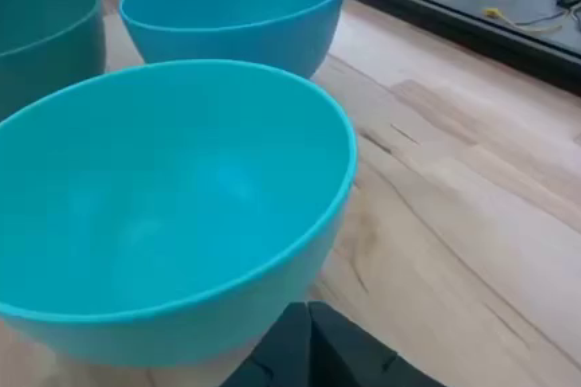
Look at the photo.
(1) If you cut the photo in half but wanted to keep the part of the blue bowl at <137, 208>, which half would you throw away, right or left?
Solution: Right
(2) If the camera had to face away from the teal bowl at <24, 59>, which way would it rotate, left or right?
Solution: Right
(3) If this photo were flipped top-to-bottom, on which side of centre would the teal bowl at <24, 59> be: right or left?
Solution: Left
